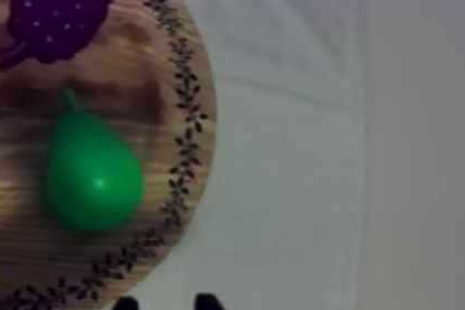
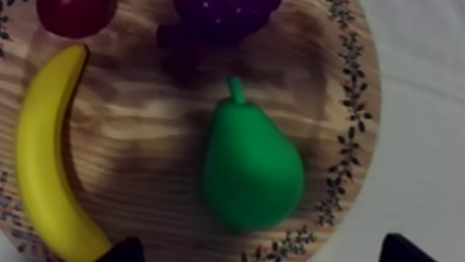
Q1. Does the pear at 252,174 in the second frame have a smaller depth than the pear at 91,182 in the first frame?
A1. Yes

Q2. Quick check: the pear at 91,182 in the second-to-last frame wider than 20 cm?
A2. No

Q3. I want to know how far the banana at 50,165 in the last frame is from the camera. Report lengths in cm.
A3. 18.8 cm

